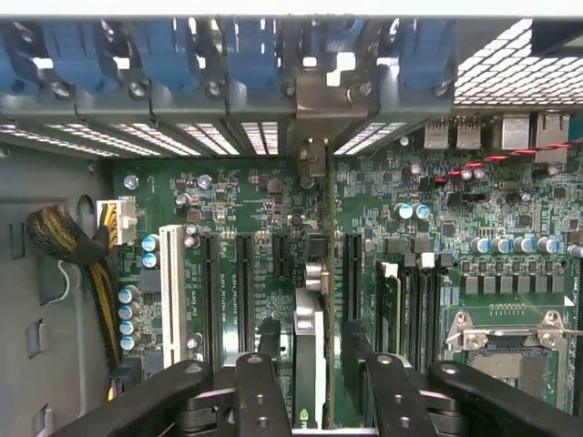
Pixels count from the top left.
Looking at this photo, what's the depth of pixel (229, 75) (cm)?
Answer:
Roughly 9.3 centimeters from the viewpoint.
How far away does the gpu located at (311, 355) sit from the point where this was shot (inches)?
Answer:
The depth is 5.8 inches.
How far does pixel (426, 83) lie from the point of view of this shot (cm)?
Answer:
Pixel (426, 83) sits about 9.2 centimeters away.
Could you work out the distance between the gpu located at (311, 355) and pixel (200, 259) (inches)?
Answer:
Estimated: 3.6 inches.
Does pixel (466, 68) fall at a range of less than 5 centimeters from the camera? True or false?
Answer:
false
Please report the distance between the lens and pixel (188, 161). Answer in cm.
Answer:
20.5 centimeters.
